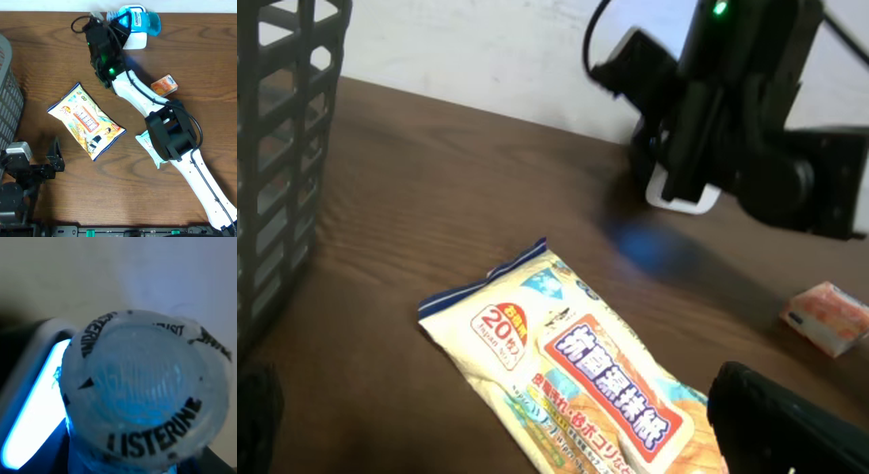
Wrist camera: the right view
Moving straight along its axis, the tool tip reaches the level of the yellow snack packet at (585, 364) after 0.134 m.
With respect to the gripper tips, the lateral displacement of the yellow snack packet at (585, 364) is 0.057 m to the right.
